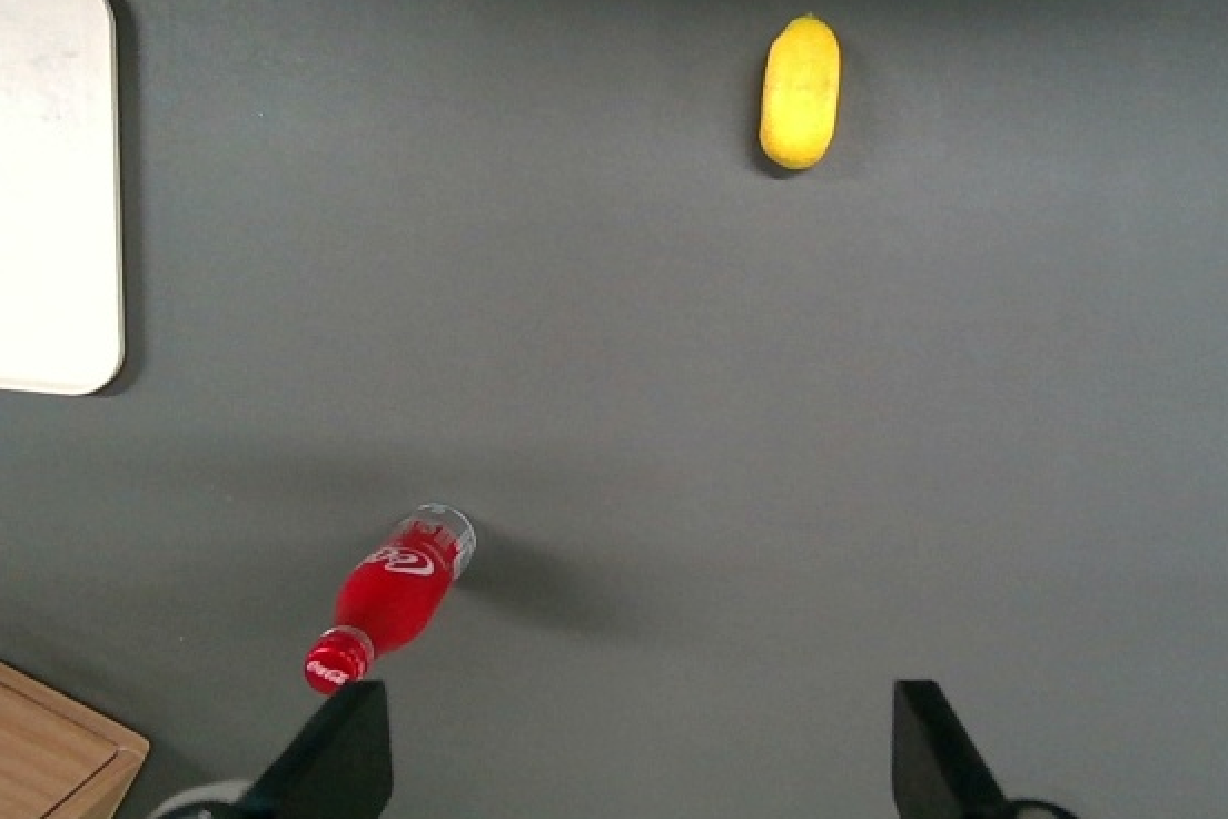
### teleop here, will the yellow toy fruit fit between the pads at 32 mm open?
no

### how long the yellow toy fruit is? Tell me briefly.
Around 89 mm long.

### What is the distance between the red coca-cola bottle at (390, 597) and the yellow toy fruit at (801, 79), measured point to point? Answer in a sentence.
I'd say 376 mm.

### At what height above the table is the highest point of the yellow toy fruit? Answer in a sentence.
It reaches 51 mm.

